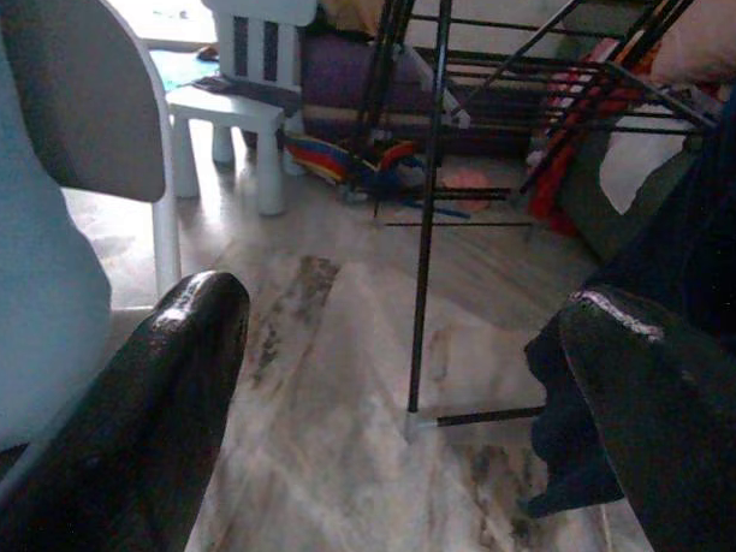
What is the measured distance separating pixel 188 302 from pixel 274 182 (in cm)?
124.9

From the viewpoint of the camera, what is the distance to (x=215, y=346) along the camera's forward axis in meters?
0.081

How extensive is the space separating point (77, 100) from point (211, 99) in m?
0.917

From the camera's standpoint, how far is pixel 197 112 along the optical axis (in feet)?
3.915

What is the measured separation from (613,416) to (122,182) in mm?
404

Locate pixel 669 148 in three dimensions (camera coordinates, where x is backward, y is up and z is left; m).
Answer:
(-1.001, 0.265, -0.625)

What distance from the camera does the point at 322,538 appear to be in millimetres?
746

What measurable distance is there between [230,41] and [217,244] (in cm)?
55.7

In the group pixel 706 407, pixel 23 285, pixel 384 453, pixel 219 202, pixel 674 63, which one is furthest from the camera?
pixel 219 202

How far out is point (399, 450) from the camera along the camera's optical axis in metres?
0.867

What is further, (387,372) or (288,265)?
(288,265)

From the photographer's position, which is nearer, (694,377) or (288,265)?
(694,377)

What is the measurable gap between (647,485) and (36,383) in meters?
0.414

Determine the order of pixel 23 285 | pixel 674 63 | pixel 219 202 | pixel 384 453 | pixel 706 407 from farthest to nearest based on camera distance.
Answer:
pixel 219 202 → pixel 674 63 → pixel 384 453 → pixel 23 285 → pixel 706 407

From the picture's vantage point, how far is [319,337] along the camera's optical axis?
1.041 meters

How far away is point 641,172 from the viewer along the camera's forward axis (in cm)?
105.4

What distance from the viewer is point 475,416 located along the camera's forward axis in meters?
0.887

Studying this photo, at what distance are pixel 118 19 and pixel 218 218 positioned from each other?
38.28 inches

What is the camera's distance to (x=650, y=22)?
101.5cm

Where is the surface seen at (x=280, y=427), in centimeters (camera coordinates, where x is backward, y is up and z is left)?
(-87.6, -26.9, 15.5)

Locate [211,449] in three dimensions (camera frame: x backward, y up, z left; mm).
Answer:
(-81, -29, 26)

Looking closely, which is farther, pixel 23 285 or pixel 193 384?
pixel 23 285

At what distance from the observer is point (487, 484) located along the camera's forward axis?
0.837 meters
